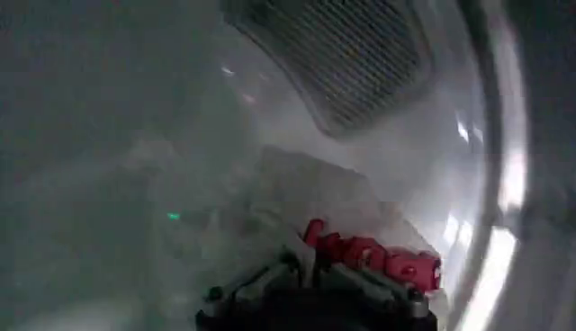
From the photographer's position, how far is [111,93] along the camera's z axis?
0.192m

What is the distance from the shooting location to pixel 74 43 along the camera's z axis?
17.9 cm

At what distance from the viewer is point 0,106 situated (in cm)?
17.1

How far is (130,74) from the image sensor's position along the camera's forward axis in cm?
19.3
